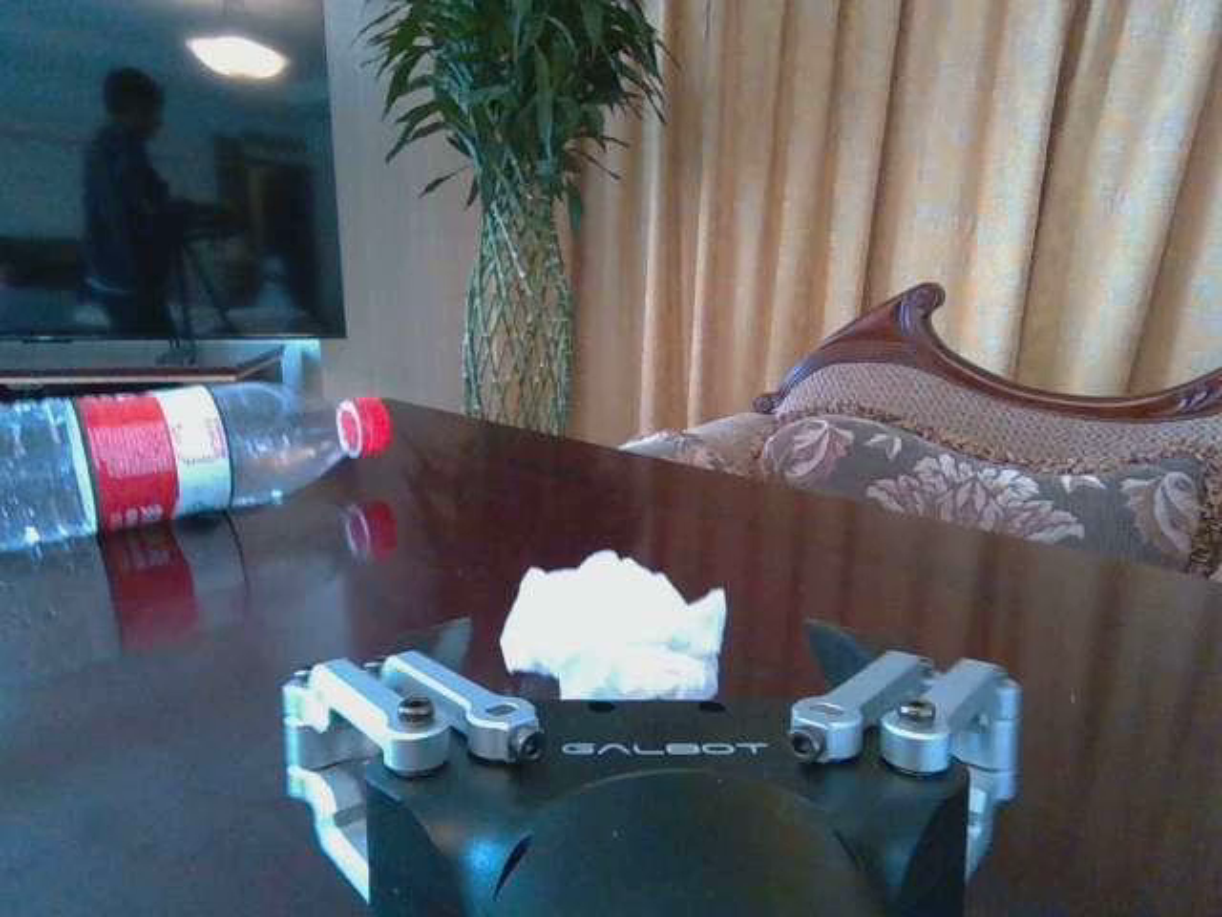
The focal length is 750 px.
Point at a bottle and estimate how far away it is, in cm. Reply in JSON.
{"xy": [90, 463], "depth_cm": 32.3}
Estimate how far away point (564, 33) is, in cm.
167.4
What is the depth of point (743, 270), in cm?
227.5
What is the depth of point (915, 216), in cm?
195.1
